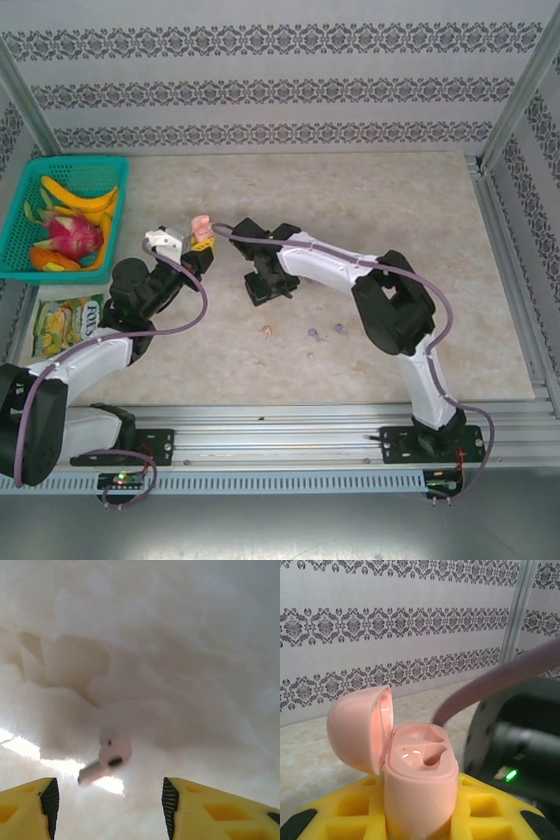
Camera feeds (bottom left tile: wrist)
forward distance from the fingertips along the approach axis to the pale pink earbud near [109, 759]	2cm
